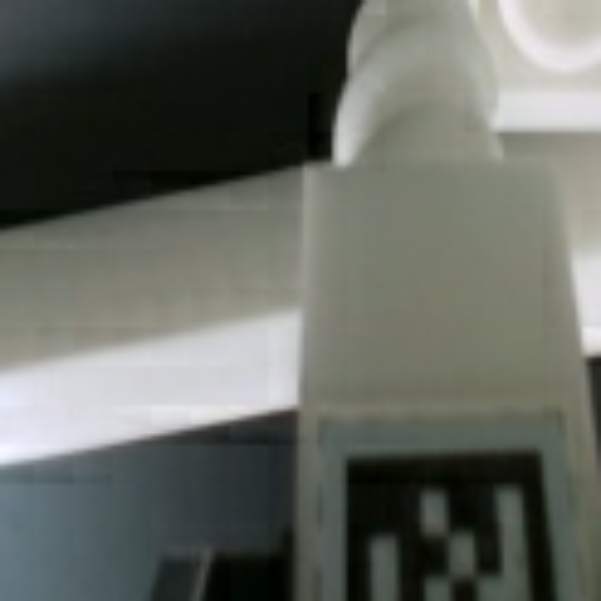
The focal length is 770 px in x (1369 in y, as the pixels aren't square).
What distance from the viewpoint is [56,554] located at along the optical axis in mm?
297

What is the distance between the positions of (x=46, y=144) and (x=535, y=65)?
0.127 meters

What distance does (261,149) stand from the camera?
0.205 meters

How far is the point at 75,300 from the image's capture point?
205 mm

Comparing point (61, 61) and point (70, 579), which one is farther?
point (70, 579)

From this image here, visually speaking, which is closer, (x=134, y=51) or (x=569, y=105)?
(x=569, y=105)

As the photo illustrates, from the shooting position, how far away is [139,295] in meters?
0.201

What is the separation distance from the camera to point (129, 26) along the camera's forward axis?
193 mm

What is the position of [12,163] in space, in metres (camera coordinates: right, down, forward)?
(-0.075, -0.021, 0.214)

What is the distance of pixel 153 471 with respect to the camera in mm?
271

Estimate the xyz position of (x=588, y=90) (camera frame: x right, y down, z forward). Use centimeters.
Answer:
(5.9, -2.4, 15.2)

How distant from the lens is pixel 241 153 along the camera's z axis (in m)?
0.206

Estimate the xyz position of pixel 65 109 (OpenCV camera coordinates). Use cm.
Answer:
(-5.9, -2.8, 20.5)

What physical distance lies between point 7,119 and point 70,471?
8.9 centimetres

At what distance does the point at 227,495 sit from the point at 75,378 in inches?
3.36

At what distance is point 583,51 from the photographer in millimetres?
147

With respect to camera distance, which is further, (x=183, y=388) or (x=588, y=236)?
(x=183, y=388)

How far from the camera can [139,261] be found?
8.09 inches

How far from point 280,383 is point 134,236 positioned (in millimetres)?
46

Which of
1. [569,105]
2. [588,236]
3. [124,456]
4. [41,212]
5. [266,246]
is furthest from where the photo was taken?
[124,456]

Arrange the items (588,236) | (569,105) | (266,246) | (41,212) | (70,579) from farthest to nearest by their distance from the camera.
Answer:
(70,579)
(41,212)
(266,246)
(588,236)
(569,105)

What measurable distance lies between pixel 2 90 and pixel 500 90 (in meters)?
0.126

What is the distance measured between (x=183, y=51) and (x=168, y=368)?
0.044m
